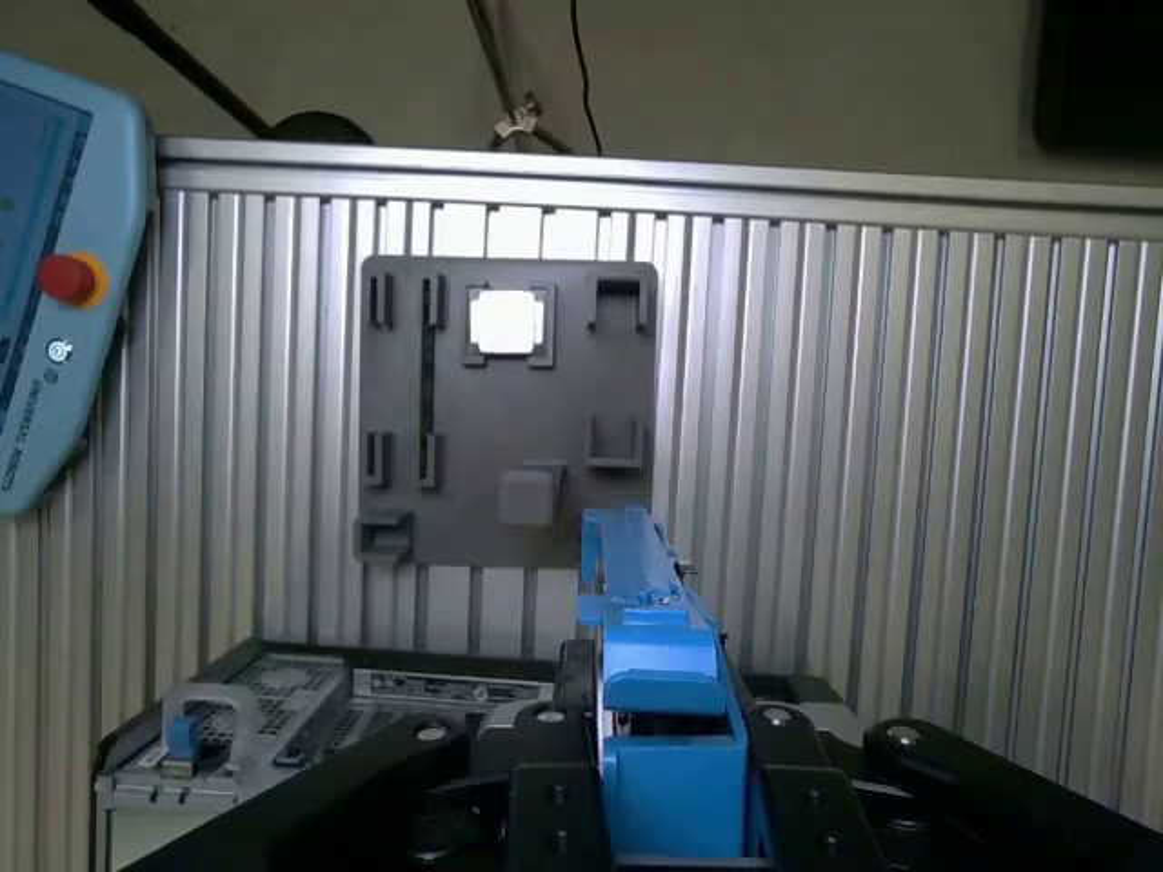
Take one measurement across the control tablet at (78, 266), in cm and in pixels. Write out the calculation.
Actual size ≈ 24.5 cm
Opposite edges: (78, 79), (78, 449)
Size in the image = 449 − 79 = 370 px
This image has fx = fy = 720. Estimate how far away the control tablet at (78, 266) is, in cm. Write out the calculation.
Depth = focal length × actual size ÷ size in the image = 720 × 24.5 ÷ 370 = 47.7 cm
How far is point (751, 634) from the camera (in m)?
0.522
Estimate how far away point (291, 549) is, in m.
0.512
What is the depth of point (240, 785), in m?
0.356
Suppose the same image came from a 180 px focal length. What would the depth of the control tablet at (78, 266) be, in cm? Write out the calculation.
Depth = focal length × actual size ÷ size in the image = 180 × 24.5 ÷ 370 = 11.9 cm
